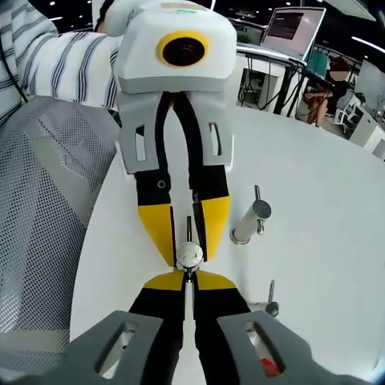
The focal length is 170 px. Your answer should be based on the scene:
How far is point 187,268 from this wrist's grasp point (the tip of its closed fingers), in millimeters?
15

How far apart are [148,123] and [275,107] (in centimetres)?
73.1

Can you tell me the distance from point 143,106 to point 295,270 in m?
0.236

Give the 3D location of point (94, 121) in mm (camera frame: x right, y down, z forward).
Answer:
(-164, -124, 239)

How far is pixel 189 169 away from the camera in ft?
0.400

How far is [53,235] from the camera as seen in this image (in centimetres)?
16.3

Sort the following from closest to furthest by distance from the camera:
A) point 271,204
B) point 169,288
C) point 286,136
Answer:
point 169,288 → point 271,204 → point 286,136

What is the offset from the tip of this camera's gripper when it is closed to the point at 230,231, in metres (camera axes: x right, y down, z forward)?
(0.050, -0.019, 0.073)

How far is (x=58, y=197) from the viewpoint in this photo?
0.181m

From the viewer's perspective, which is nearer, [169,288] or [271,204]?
[169,288]

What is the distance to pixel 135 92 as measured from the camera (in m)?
0.099

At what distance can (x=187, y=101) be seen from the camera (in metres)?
0.115

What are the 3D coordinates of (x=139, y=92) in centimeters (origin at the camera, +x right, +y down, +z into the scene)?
(-3.5, -7.0, 9.9)

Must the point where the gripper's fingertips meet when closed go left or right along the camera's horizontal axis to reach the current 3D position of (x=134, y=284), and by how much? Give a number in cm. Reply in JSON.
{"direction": "left", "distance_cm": 5.5}

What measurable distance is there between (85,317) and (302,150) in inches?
18.48

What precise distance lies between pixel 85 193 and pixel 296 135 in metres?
0.467

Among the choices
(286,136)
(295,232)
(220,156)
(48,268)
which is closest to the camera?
(220,156)

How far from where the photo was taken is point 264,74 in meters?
1.670

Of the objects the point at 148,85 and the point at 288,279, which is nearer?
the point at 148,85

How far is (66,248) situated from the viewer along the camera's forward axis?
17.8 centimetres

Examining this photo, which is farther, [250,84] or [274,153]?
[250,84]

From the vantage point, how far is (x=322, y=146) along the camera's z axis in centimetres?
34.7

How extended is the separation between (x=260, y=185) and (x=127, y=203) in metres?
0.191

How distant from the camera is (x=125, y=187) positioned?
0.736ft

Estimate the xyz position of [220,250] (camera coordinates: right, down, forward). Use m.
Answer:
(0.033, 0.065, 0.183)

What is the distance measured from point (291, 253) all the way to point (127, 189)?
9.26 inches

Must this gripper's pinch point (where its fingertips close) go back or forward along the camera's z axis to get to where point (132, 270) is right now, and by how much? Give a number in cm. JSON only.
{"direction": "forward", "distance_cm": 3.7}
